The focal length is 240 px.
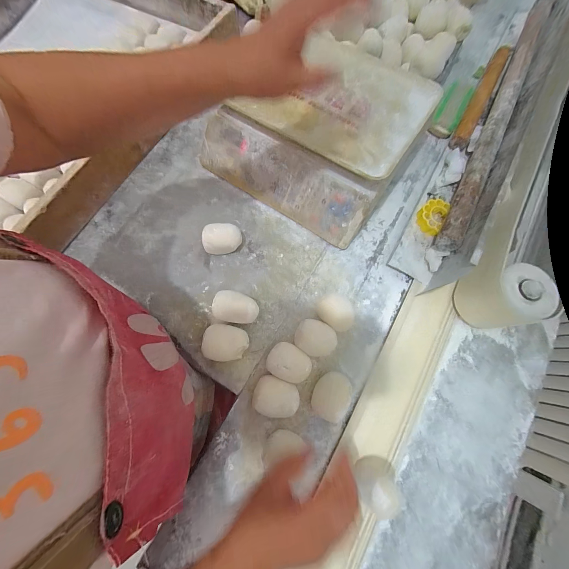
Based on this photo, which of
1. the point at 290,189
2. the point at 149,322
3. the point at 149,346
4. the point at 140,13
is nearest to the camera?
the point at 149,346

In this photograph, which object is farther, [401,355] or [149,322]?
[401,355]

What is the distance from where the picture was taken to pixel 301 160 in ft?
1.316

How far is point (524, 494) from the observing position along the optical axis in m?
0.897

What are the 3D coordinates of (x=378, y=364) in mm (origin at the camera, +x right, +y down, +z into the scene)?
(148, 125, 382)

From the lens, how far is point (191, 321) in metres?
0.404

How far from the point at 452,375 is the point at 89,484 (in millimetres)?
455

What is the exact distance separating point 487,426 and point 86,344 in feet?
1.730

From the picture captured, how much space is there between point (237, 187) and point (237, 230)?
111 millimetres

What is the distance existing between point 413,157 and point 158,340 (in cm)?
57.6

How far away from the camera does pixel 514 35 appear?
1.922 feet

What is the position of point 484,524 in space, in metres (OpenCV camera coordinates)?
(0.270, 0.324, 0.329)

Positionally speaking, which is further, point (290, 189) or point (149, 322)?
point (290, 189)

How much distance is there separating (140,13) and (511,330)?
3.541 feet

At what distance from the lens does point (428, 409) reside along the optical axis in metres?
0.370

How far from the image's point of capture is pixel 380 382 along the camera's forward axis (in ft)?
1.225

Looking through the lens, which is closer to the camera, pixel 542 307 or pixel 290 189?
pixel 542 307

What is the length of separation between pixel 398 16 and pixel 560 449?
52.22 inches

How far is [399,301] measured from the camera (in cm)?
41.4

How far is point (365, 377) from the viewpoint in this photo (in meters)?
0.377

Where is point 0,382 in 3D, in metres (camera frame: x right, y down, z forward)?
(-0.184, 0.063, 0.158)

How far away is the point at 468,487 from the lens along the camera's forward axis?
343mm

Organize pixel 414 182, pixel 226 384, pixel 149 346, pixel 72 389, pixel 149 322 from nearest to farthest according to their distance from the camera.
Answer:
1. pixel 72 389
2. pixel 149 346
3. pixel 149 322
4. pixel 226 384
5. pixel 414 182
